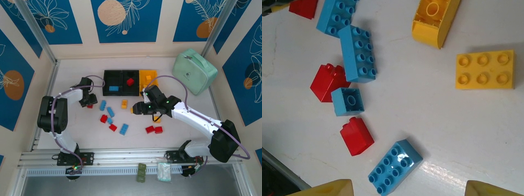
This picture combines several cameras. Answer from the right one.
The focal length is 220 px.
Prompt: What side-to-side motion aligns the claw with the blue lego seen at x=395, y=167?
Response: 0.014 m to the left

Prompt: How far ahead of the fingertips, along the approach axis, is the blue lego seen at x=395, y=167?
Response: 0.115 m

